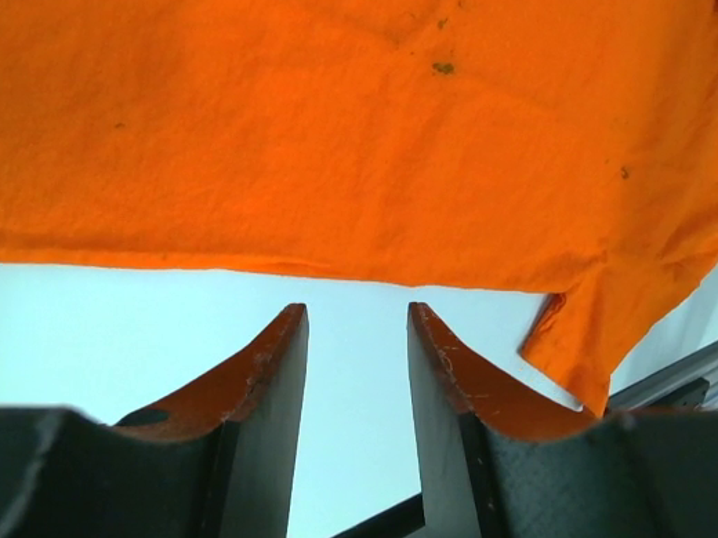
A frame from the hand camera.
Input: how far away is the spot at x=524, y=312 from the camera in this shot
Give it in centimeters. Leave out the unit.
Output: 36.9
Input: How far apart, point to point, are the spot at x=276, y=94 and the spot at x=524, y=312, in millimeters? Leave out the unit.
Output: 236
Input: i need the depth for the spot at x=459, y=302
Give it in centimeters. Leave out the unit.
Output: 32.8
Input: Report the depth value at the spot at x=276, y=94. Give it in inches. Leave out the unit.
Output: 8.3
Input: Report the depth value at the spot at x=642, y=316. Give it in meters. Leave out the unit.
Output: 0.457
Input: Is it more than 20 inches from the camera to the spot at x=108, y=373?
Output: No.
